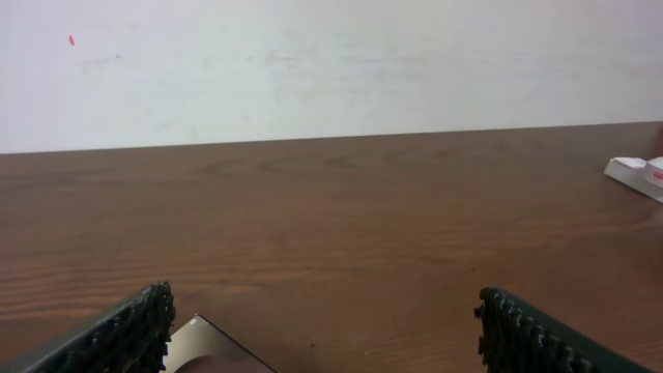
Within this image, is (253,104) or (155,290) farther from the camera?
(253,104)

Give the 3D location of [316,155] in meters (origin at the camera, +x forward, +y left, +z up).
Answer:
(0.570, 0.030, 0.053)

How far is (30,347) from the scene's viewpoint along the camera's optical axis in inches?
9.97

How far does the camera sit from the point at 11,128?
503 millimetres

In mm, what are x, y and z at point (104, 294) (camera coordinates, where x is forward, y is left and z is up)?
(299, 206, -96)

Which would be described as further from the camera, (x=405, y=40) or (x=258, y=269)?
(x=405, y=40)

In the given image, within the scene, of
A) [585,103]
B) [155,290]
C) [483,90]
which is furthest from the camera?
[585,103]

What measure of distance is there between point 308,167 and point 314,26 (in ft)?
0.748

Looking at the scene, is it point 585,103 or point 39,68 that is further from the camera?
point 585,103

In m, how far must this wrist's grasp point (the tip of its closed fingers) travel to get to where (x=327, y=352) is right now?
0.195

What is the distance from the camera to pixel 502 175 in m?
0.550

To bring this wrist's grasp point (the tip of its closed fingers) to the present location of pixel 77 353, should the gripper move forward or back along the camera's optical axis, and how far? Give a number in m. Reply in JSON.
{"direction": "back", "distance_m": 0.034}

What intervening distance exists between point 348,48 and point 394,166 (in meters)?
0.216

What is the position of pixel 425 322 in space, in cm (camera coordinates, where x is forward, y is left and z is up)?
(29.4, -7.9, -11.9)

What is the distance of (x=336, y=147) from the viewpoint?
0.605 meters

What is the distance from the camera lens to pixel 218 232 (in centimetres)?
38.3

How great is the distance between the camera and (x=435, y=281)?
337 mm

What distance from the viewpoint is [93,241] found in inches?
14.01

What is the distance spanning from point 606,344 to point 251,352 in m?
0.298

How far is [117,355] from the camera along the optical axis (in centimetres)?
7.0

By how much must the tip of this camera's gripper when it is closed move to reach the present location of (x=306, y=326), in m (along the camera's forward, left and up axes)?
(0.188, 0.023, -0.084)

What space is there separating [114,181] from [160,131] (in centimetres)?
12.9

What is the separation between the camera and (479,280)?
34.2 cm

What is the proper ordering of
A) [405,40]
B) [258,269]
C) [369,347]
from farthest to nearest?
[405,40] > [258,269] > [369,347]

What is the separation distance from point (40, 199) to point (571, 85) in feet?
3.247

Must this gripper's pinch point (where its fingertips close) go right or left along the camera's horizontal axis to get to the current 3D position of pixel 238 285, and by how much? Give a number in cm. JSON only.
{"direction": "left", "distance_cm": 9.0}

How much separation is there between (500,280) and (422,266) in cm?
8.0
